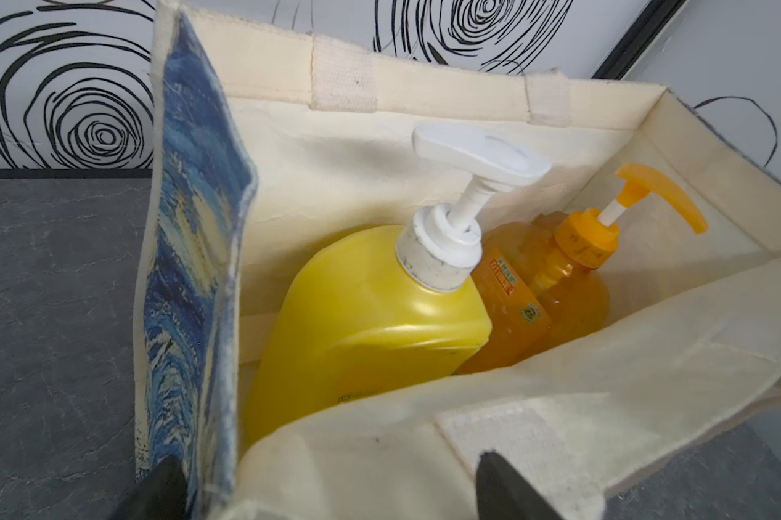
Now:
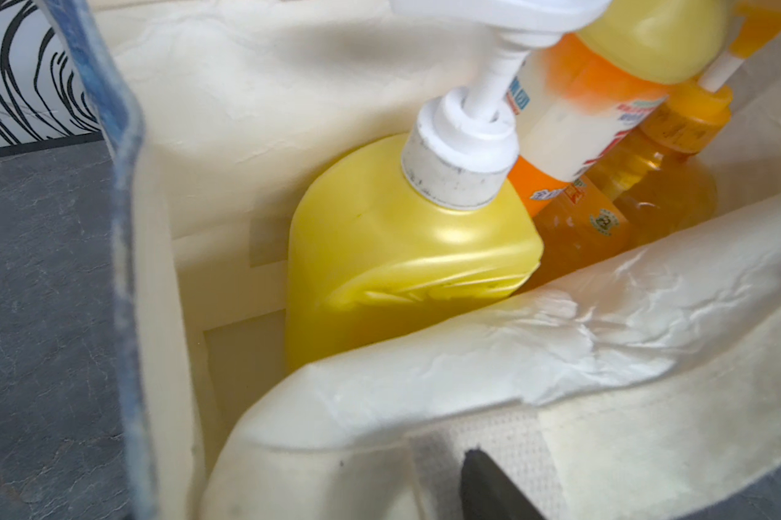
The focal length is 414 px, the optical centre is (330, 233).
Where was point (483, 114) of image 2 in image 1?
[460, 225]
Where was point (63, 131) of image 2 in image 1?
[40, 163]
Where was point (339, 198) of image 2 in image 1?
[339, 269]
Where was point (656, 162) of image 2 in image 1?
[568, 271]
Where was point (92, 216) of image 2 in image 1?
[64, 250]
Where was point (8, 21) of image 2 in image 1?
[15, 58]
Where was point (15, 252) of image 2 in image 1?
out of view
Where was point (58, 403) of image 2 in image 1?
[8, 438]
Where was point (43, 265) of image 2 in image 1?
[7, 293]
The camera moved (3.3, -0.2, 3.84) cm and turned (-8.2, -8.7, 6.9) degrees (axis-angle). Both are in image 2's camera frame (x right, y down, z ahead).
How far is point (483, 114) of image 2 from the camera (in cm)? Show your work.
Match in image 1: (460, 225)
Lens distortion: small
With the camera's turn undone = (460, 225) rotated by (8.2, 8.7, -6.9) degrees = (530, 142)
Disparity in x = 530 - 483 = 47 px
Pixels from centre = 530 - 330 = 200 px
Depth = (focal length * move right - pixels from centre * move ahead) / disparity = (414 * 3.3 - 200 * 3.84) / 47 = (1366.2 - 768) / 47 = 598.2 / 47 = 12.7 cm
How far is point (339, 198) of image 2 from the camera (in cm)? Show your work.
Match in image 1: (339, 269)
Lens distortion: small
With the camera's turn undone = (339, 269) rotated by (8.2, 8.7, -6.9) degrees = (403, 205)
Disparity in x = 403 - 339 = 64 px
Pixels from centre = 403 - 330 = 73 px
Depth = (focal length * move right - pixels from centre * move ahead) / disparity = (414 * 3.3 - 73 * 3.84) / 64 = (1366.2 - 280.32) / 64 = 1085.88 / 64 = 17.0 cm
